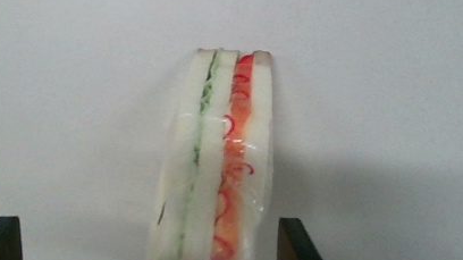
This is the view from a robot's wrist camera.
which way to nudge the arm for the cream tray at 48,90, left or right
Left, I think.
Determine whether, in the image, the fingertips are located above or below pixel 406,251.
The fingertips appear above pixel 406,251 in the image.
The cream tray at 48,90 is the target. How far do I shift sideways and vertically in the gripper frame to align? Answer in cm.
It's 7.8 centimeters left and 2.6 centimeters up in the gripper's frame.
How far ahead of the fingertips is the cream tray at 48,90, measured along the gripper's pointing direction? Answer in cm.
13.4 centimeters from the fingertips.
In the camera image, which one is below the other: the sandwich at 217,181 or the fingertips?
In the camera image, the fingertips are below the sandwich at 217,181.
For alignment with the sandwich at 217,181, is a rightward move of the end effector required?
yes
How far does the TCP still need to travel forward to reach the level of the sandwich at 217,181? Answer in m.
0.044 meters in the pointing direction.
